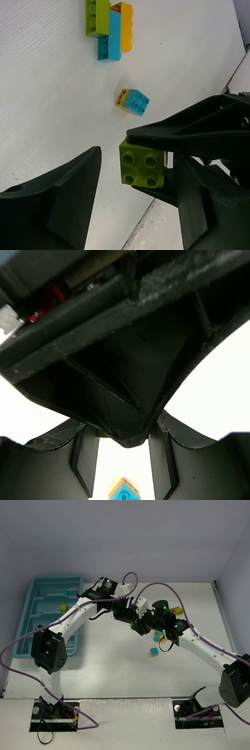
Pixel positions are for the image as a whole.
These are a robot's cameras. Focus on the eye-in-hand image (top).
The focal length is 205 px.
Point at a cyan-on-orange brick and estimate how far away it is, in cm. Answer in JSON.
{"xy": [133, 101], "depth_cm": 31.1}
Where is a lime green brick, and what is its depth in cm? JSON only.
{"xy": [141, 166], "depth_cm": 13.8}
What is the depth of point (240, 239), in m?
0.05
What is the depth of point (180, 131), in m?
0.13
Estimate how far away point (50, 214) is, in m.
0.07
